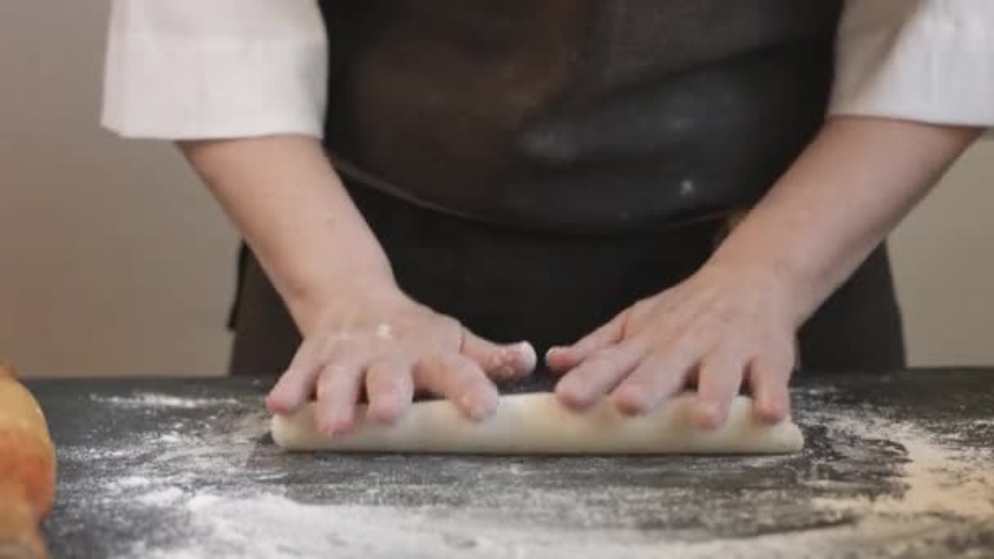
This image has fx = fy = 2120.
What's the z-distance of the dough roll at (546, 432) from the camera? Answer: 1.437 m
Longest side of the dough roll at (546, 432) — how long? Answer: 0.360 m
